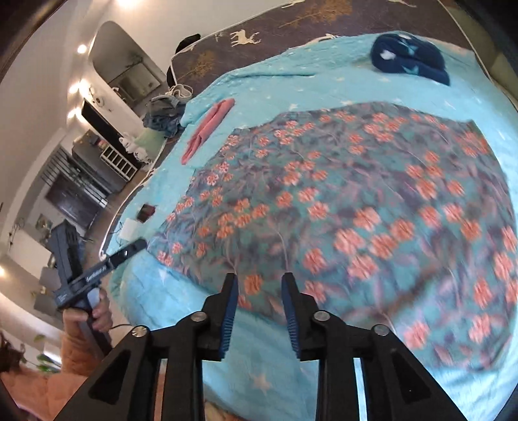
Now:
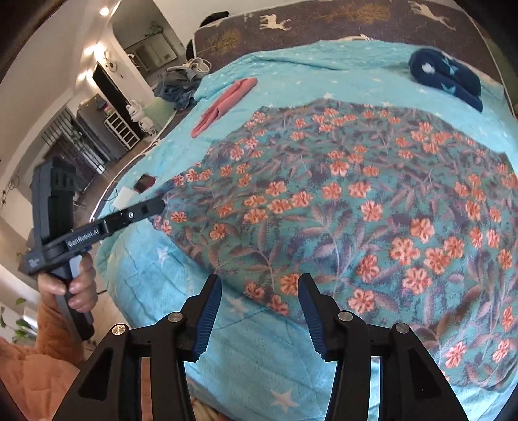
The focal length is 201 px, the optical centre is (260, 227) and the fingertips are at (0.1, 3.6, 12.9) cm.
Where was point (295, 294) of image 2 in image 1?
[255, 292]
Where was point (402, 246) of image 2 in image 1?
[346, 238]
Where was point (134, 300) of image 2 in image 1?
[144, 314]
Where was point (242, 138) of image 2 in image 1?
[217, 164]
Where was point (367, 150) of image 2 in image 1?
[320, 154]
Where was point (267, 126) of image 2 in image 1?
[238, 148]
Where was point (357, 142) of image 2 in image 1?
[312, 149]
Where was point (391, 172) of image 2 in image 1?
[338, 172]
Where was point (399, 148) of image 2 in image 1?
[352, 145]
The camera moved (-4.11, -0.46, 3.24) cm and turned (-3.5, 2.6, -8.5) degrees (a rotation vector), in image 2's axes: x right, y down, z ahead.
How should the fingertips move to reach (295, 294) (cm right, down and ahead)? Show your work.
Same point in image 1: (255, 292)
Lens distortion: small
With the camera's turn undone = (255, 292) rotated by (3.5, -2.6, 8.5) degrees = (238, 277)
Parallax in x = 238 - 295 = -57 px
Pixels from centre = 238 - 260 = -22 px
Depth = (focal length * move right - pixels from centre * move ahead) / parallax = (201 * (-4.11) - (-22) * 3.24) / (-57) = (-826.11 - (-71.28)) / (-57) = -754.83 / (-57) = 13.2 cm
Right of the camera ≈ 2.4 cm
Down from the camera ≈ 4.6 cm
Offset = (right, down, depth) - fingertips = (2.4, 4.6, 13.2) - (0.1, 3.6, 12.9) = (2.3, 1.0, 0.3) cm
If I closed now, would that point be between the fingertips? maybe
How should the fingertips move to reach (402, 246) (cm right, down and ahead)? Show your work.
Same point in image 1: (346, 238)
Lens distortion: too large to triangulate
Depth by eye ≈ 11.0 cm
Right of the camera ≈ 9.6 cm
Down from the camera ≈ 1.3 cm
Offset = (right, down, depth) - fingertips = (9.6, 1.3, 11.0) - (0.1, 3.6, 12.9) = (9.5, -2.3, -1.9) cm
If I closed now, would that point be between the fingertips? no
